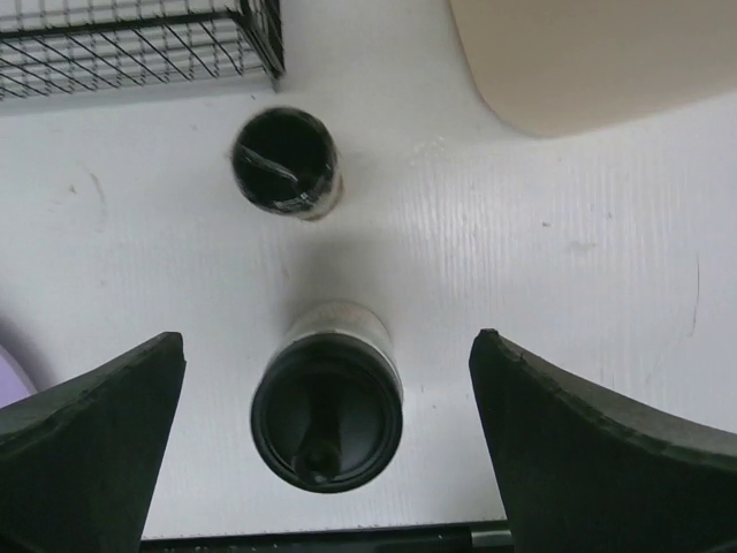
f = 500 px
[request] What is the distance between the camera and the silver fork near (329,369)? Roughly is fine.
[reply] no silver fork visible
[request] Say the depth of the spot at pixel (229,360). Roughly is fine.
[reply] approx. 30 cm
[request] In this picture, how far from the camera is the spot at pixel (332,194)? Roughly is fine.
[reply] approx. 22 cm
